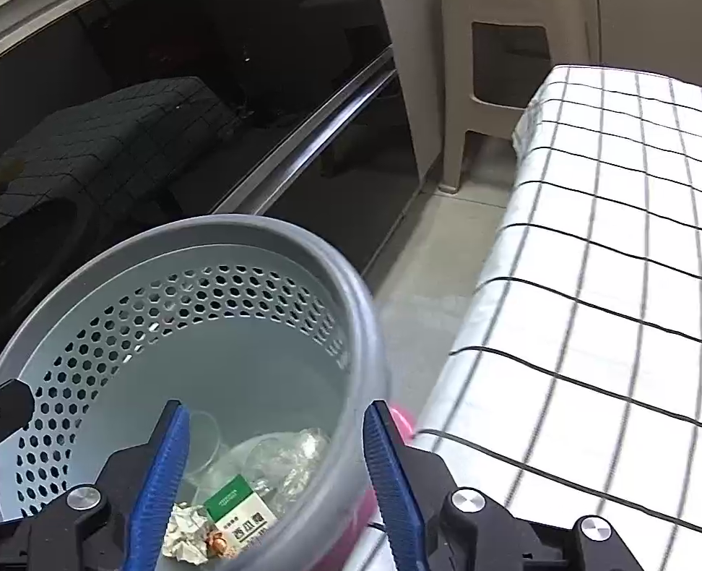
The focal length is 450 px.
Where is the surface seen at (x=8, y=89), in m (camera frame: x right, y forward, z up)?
(-0.232, 0.221, 0.146)

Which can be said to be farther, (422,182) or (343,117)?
(422,182)

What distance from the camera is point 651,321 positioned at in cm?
19.1

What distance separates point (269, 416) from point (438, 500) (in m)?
0.345

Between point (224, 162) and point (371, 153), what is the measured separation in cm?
31.5

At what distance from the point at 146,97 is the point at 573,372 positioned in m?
0.369

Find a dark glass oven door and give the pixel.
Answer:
(56, 143)

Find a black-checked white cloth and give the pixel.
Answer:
[669,253]

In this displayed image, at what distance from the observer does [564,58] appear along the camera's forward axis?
66.6cm

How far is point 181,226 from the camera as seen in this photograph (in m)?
0.294

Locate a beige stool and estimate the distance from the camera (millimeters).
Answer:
(512, 36), 687 millimeters

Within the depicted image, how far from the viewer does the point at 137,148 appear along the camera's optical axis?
0.336 m

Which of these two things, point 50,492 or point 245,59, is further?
point 245,59

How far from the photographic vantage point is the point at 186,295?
0.327 metres

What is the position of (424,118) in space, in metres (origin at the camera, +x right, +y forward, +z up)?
(0.153, 0.832, 0.329)

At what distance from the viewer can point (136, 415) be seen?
33.7 centimetres

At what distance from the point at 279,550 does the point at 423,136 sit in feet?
2.710

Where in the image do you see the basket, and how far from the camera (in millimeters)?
(259, 233), 271 millimeters

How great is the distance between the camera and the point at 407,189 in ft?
2.749

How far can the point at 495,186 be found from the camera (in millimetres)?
979

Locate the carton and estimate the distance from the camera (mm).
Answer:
(238, 511), 350 mm

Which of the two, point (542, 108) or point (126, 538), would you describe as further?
point (542, 108)
